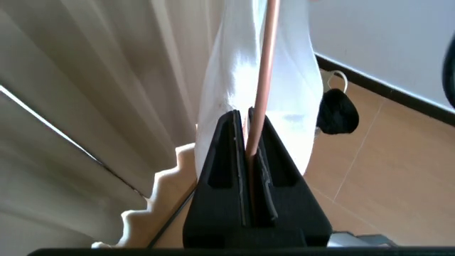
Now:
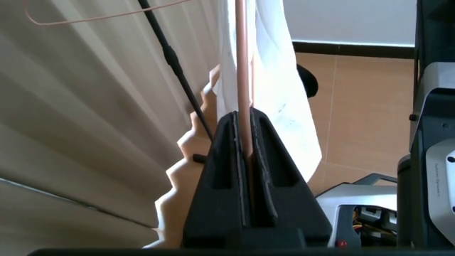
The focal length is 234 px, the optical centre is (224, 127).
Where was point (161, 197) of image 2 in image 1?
[162, 171]
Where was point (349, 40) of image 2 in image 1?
[405, 88]
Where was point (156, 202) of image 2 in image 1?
[156, 174]
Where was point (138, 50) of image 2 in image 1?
[196, 23]
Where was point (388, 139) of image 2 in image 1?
[406, 203]
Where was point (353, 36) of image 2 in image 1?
[412, 86]
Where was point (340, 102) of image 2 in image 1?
[371, 146]
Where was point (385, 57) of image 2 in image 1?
[436, 119]
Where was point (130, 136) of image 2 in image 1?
[156, 103]
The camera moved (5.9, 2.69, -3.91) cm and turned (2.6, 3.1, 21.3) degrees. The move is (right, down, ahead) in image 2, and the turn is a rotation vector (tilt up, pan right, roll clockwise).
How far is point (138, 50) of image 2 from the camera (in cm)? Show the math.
Match in image 1: (196, 23)
Lens distortion: small
Without the rotation = (196, 23) rotated by (-2.6, -3.1, -21.3) degrees = (150, 53)
Disparity in x = 150 − 138 = 12 px
Pixels from centre = 150 − 224 = -74 px
Depth = (focal length × move right − pixels from centre × move ahead) / disparity = (234 × 5.9 − (-74) × (-3.91)) / 12 = (1380.6 − 289.34) / 12 = 1091.26 / 12 = 90.9 cm
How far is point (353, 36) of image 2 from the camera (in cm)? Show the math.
Match in image 1: (412, 86)
Lens distortion: small
Without the rotation = (412, 86) rotated by (-2.6, -3.1, -21.3) degrees = (366, 38)
Disparity in x = 366 − 353 = 13 px
Pixels from centre = 366 − 224 = 142 px
Depth = (focal length × move right − pixels from centre × move ahead) / disparity = (234 × 5.9 − 142 × (-3.91)) / 13 = (1380.6 − (-555.22)) / 13 = 1935.82 / 13 = 148.9 cm
